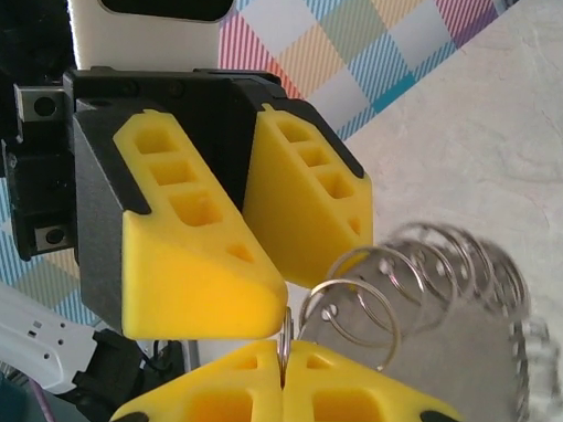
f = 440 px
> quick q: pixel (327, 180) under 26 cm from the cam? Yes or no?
yes
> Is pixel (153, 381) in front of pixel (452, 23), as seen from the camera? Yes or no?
yes
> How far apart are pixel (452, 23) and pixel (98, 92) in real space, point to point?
~74.9 cm
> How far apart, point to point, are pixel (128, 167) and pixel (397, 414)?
~7.5 cm
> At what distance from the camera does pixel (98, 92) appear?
~12.4 cm
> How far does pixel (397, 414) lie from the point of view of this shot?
~6.3 cm
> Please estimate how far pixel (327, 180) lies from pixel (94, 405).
~44.8 cm
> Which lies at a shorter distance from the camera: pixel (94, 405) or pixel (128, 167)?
pixel (128, 167)
